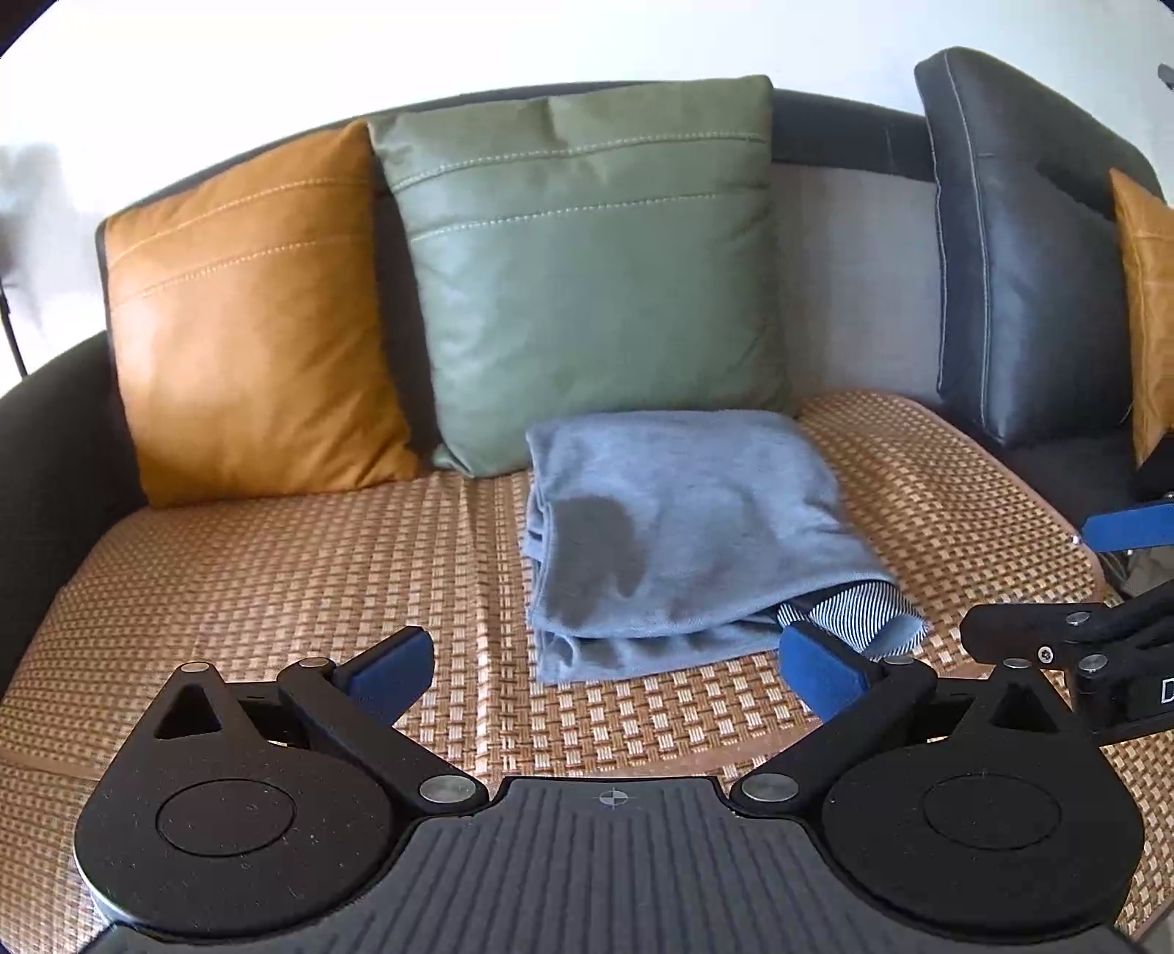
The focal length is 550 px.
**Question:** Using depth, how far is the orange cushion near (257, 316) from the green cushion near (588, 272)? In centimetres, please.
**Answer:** 34.4

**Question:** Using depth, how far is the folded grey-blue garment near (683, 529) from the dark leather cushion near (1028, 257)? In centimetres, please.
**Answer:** 57.4

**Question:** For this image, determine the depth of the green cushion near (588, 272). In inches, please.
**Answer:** 19.5

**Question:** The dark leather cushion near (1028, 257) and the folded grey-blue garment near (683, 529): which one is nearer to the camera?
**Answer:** folded grey-blue garment

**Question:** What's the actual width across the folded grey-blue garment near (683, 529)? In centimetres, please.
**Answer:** 25.3

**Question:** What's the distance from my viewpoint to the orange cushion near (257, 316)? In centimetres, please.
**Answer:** 45.4

